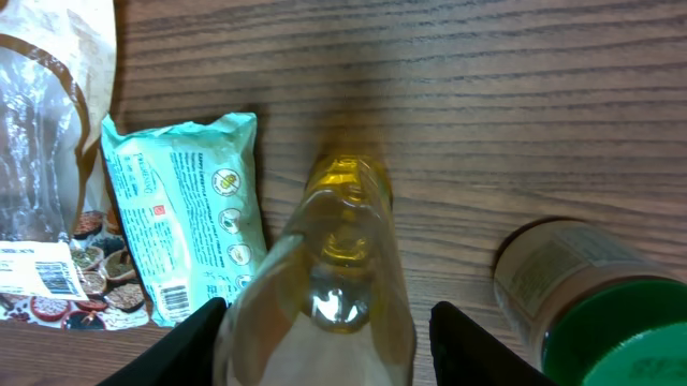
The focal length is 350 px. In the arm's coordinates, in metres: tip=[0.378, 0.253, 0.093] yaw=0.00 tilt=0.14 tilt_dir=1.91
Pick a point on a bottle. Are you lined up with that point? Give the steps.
Bottle: at (593, 301)
Going straight down, the gripper lands at: (349, 203)
Offset right in the picture: about 0.089 m
Offset up in the picture: about -0.013 m
Picture right, in the arm's axes = (cos(yaw), sin(yaw)) = (cos(0.00), sin(0.00)) = (1.000, 0.000)
Picture up, in the arm's axes = (-sin(yaw), cos(yaw)) = (0.000, 1.000)
Move = offset right * picture right + offset up * picture up = 0.089 * (1.000, 0.000) + (-0.013) * (0.000, 1.000) = (0.089, -0.013) m
Target = tip + move = (0.378, 0.253) + (0.089, -0.013) = (0.467, 0.240) m
Length of the move = sqrt(0.089^2 + (-0.013)^2) = 0.090 m
Lined up (within 0.02 m)? 0.090 >= 0.02, so no
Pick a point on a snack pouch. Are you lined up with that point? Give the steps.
Snack pouch: at (183, 165)
Going straight down, the gripper lands at: (349, 203)
Offset right in the picture: about -0.076 m
Offset up in the picture: about 0.026 m
Picture right, in the arm's axes = (cos(yaw), sin(yaw)) = (cos(0.00), sin(0.00)) = (1.000, 0.000)
Picture up, in the arm's axes = (-sin(yaw), cos(yaw)) = (0.000, 1.000)
Move = offset right * picture right + offset up * picture up = -0.076 * (1.000, 0.000) + 0.026 * (0.000, 1.000) = (-0.076, 0.026) m
Target = tip + move = (0.378, 0.253) + (-0.076, 0.026) = (0.302, 0.279) m
Length of the move = sqrt((-0.076)^2 + 0.026^2) = 0.080 m
Lined up (within 0.02 m)? 0.080 >= 0.02, so no
